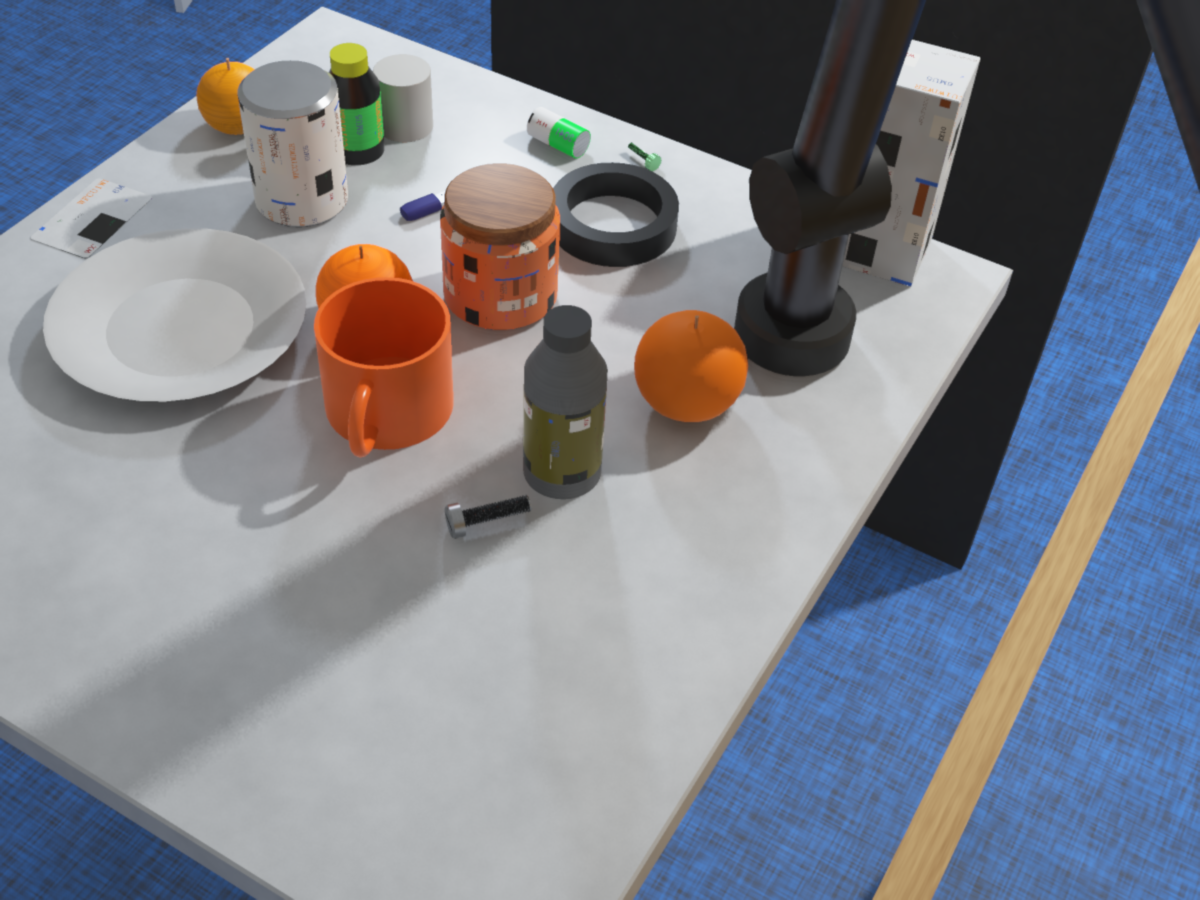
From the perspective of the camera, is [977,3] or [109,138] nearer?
[977,3]

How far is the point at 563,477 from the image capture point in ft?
3.189

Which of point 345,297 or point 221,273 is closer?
point 345,297

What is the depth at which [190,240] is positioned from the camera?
1.126 metres

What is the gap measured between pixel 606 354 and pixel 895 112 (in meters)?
0.270

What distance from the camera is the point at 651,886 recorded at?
1.565 meters

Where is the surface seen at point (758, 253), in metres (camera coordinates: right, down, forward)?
(0.126, -0.156, 1.171)

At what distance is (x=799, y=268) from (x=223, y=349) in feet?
1.367

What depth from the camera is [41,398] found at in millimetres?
1030

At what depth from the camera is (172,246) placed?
44.19 inches

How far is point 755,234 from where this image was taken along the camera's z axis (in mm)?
1186

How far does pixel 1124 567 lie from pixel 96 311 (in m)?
1.342

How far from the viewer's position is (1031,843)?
5.310ft

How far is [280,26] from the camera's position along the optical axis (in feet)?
8.688

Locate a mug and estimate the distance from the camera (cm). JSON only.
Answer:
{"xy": [385, 338], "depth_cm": 105.4}

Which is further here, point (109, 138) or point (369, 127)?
point (109, 138)

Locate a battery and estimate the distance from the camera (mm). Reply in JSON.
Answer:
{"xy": [558, 132], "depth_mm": 1231}

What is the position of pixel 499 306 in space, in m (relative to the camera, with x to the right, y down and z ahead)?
(-0.073, -0.105, 1.072)

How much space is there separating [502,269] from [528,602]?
0.254 metres
